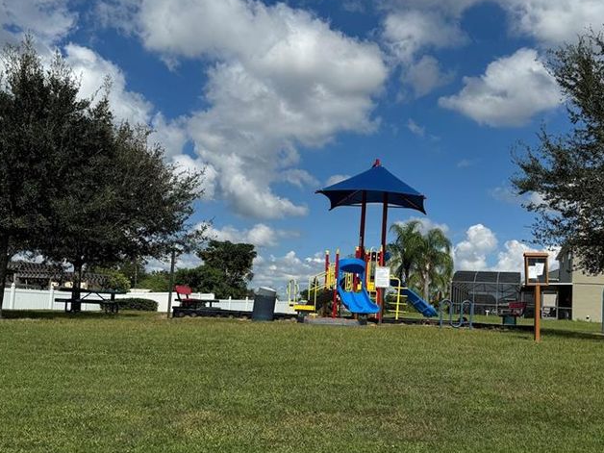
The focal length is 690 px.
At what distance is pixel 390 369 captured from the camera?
10651 millimetres

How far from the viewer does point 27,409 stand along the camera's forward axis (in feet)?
24.6

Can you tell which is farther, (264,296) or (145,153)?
(145,153)

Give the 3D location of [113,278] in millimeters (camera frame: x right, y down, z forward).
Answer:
(-18021, 5065, 67993)

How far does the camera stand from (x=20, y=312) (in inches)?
1106

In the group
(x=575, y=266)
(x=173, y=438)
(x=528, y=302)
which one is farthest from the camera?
(x=528, y=302)

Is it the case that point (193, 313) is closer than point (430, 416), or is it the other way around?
point (430, 416)

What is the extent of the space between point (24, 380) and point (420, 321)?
1994cm

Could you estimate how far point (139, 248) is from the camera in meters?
29.8

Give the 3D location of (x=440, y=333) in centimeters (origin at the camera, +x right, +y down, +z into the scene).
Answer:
(385, 296, 1873)

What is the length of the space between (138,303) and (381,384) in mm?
32453

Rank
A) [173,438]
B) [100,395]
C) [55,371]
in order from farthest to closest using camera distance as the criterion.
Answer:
[55,371] → [100,395] → [173,438]

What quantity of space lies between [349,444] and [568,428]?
8.56ft

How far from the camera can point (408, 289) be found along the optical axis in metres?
29.8

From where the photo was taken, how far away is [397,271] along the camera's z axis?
53.2m

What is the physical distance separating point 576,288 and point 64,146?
36.4m

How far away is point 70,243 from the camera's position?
23594mm

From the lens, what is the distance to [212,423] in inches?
277

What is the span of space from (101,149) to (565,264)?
133 feet

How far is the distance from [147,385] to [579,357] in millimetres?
8431

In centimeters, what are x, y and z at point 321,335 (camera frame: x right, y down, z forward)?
(48, 263, 1652)

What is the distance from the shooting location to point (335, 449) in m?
6.23
